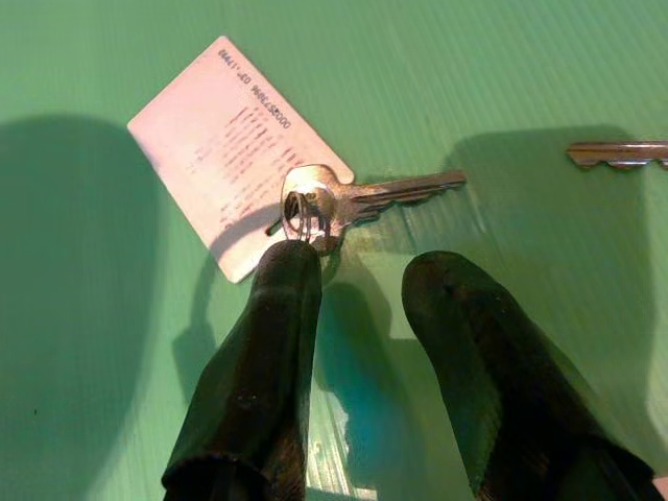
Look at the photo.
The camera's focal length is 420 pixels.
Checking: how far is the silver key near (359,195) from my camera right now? 4.8 inches
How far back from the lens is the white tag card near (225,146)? 5.5 inches
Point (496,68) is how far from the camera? 5.0 inches
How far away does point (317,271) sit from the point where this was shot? 4.2 inches
